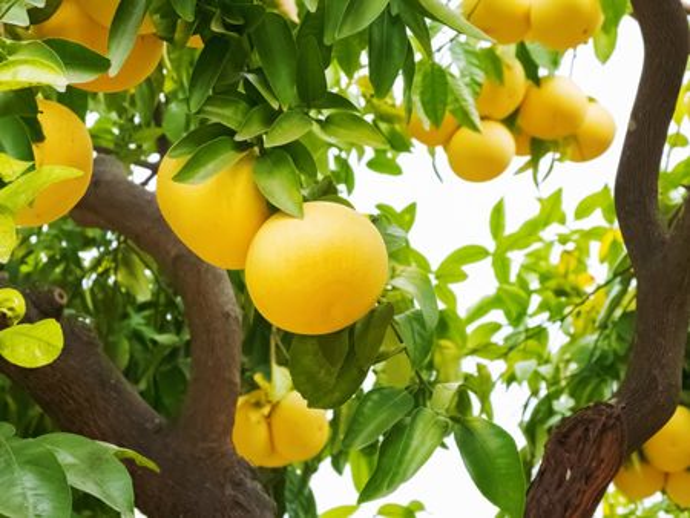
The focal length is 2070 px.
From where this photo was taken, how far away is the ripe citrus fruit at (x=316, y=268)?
It's 65.5 in away.
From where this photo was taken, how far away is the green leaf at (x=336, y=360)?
It's 72.5 in away.
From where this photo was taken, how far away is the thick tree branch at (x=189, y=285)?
It's 98.6 in away.
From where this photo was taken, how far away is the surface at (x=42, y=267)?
It's 115.5 in away.
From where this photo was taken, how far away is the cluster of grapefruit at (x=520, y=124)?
It's 106.2 in away.
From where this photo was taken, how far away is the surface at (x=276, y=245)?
It's 65.6 in away.
